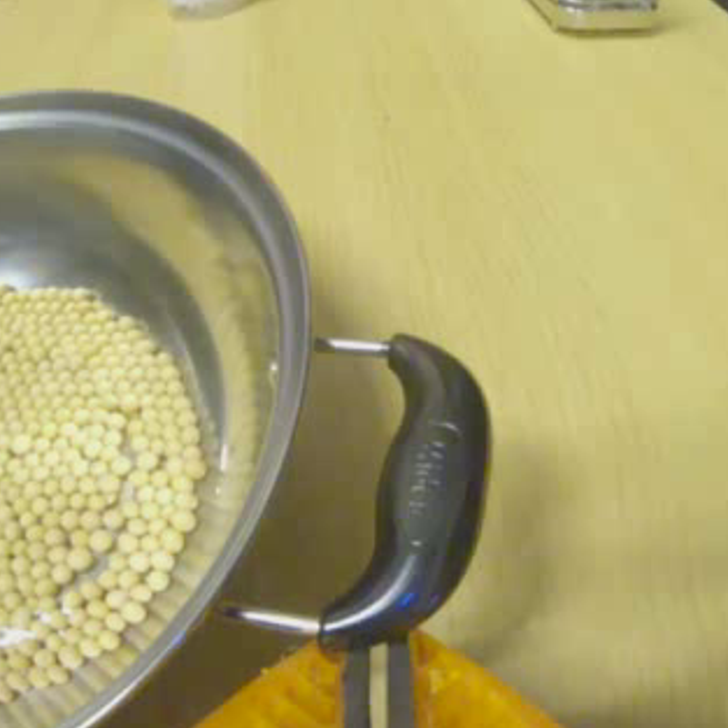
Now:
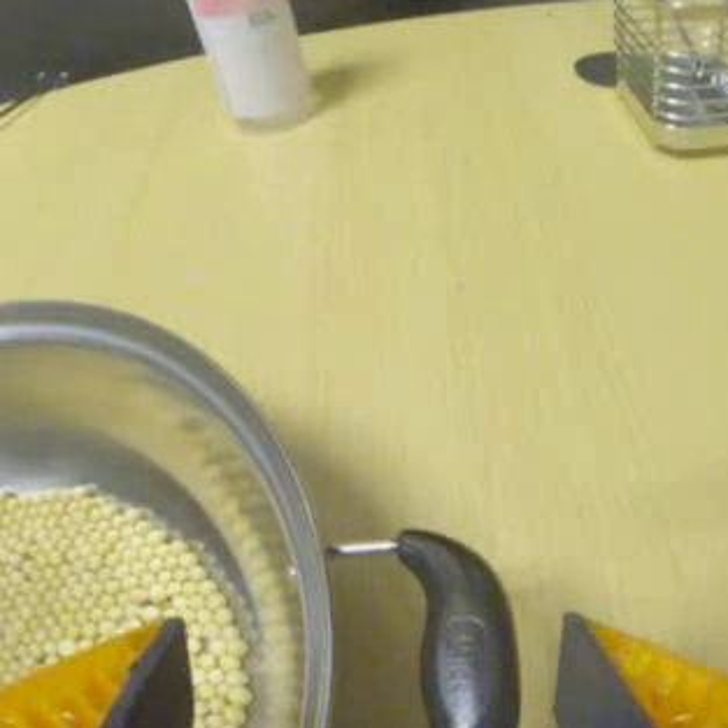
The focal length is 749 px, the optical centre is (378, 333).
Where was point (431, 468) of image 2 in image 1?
[376, 251]
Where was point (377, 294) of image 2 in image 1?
[315, 131]
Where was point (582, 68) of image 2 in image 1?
out of view
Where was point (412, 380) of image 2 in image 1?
[352, 190]
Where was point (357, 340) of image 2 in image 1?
[298, 164]
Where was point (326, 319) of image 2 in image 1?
[269, 150]
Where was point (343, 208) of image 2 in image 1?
[277, 74]
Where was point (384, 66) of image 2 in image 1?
out of view
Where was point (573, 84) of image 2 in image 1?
out of view
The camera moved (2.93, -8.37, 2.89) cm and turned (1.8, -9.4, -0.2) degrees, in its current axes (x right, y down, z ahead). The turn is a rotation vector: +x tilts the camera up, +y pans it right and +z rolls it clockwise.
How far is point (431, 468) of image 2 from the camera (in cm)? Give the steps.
In image 1: (376, 251)
Lens distortion: too large to triangulate
Depth by eye ≈ 26.8 cm
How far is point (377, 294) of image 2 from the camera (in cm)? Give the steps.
In image 1: (315, 131)
Lens distortion: too large to triangulate
Depth by eye ≈ 33.9 cm
